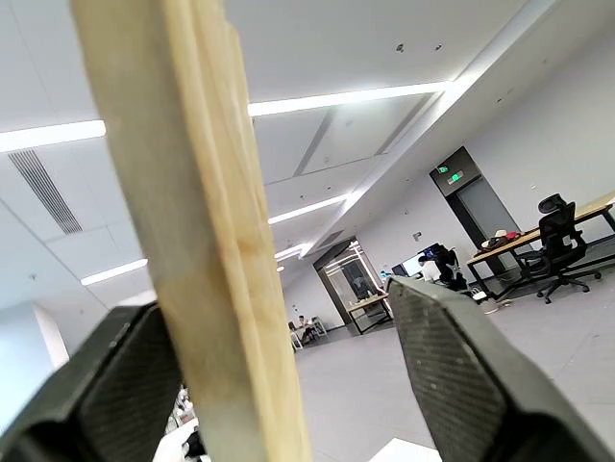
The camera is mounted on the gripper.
### how far away is the point at <165, 315> from the camera in this shot
7.3 cm

### Could you tell me how far apart the point at <177, 207> and the point at <155, 132> really are?
1.6 cm

### In terms of distance to the camera, which is greater: the point at <408, 354> or the point at <115, 365>?
The point at <408, 354>

### what is distance of the point at <159, 419> to the camera
7.3 cm

### Depth of the point at <155, 132> from the viewer?
5.9 cm

